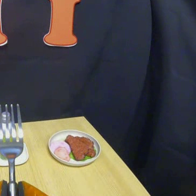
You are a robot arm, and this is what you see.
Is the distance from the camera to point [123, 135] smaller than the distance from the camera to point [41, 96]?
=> No
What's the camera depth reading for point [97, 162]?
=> 61.0 cm
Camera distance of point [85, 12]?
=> 72.1 cm
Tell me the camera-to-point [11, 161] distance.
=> 13.1 cm
